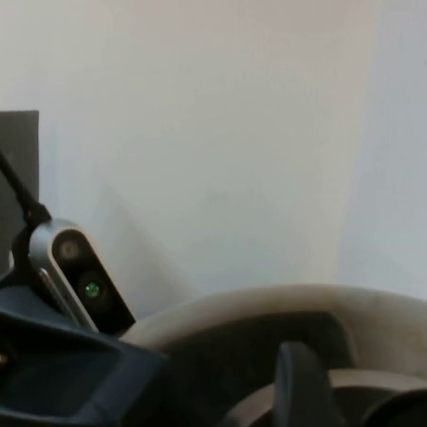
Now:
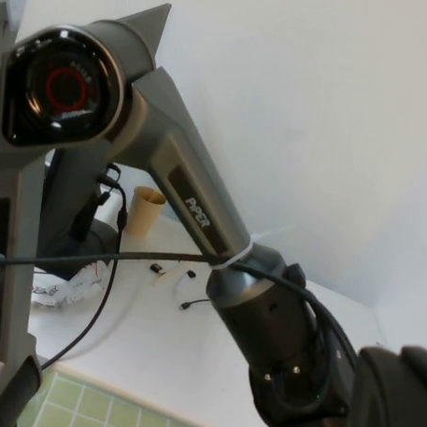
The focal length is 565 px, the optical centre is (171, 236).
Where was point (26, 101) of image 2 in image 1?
moved
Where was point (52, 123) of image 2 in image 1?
moved
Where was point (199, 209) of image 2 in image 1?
moved
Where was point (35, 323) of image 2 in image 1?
out of view
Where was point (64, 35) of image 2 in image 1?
moved
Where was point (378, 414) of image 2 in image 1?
on the gripper
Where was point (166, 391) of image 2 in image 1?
out of view
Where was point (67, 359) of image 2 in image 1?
out of view
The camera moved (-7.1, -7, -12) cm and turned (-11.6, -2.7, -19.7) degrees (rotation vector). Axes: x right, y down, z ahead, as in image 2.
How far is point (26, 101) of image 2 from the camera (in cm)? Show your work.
Match in image 1: it moved, so can't triangulate
Estimated depth ≈ 32.9 cm
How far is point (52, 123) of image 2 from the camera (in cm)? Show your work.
Match in image 1: it moved, so can't triangulate
Estimated depth ≈ 33.1 cm
